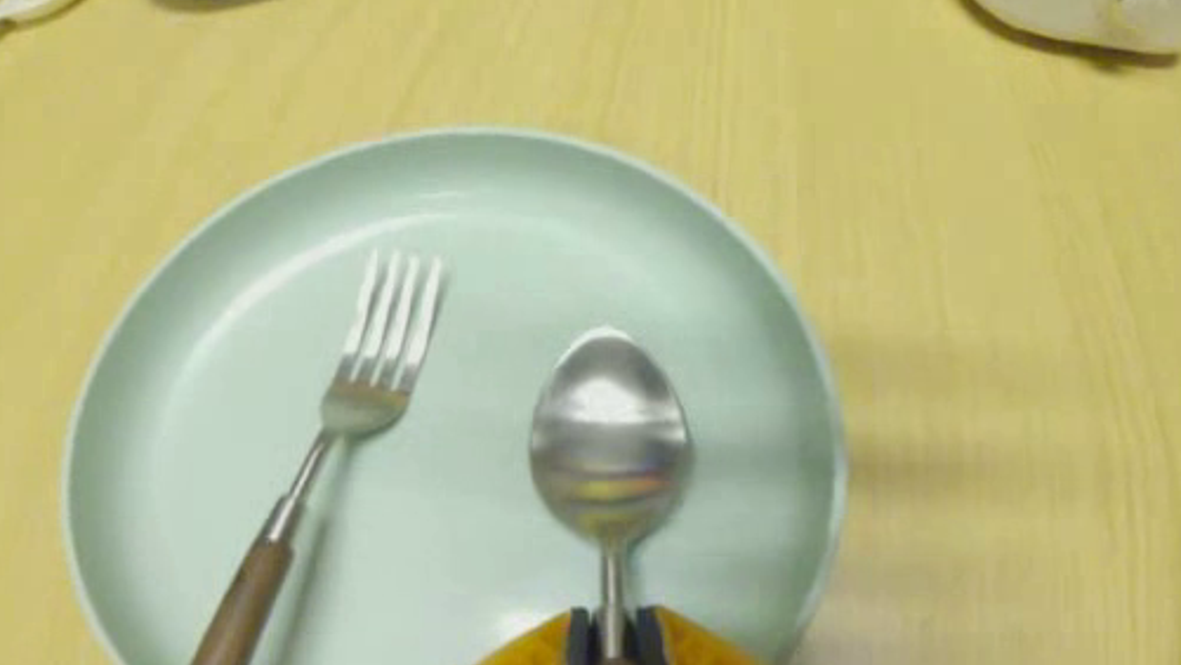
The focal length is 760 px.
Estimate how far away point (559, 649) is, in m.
0.12
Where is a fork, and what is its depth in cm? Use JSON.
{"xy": [383, 352], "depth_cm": 21.7}
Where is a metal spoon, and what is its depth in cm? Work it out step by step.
Pixel: (614, 435)
Opposite edges: (554, 513), (687, 464)
Span in pixels = √((687 - 554)² + (513 - 464)²) = 142 px
True span ≈ 3.5 cm
Distance = focal length × true span / span in pixels = 760 × 3.5 / 142 = 18.7 cm
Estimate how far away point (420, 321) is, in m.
0.22
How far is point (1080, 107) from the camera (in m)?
0.28
